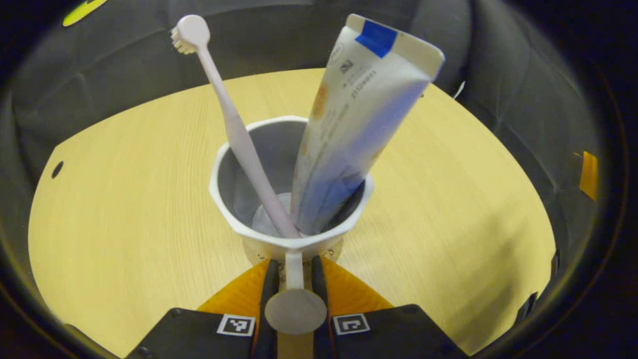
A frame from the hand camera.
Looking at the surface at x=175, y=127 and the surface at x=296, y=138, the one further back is the surface at x=175, y=127.
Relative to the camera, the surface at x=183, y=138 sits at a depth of 0.26 meters.
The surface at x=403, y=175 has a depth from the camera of 0.26 meters.
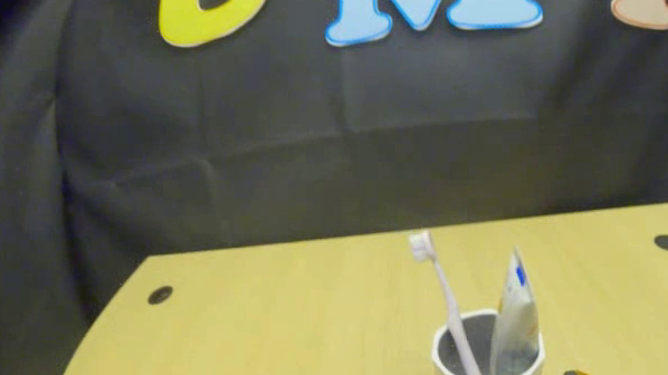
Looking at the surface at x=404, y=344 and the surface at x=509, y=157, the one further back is the surface at x=509, y=157.
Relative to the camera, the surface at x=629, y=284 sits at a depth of 0.34 meters.
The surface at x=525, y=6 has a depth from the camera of 0.52 meters.
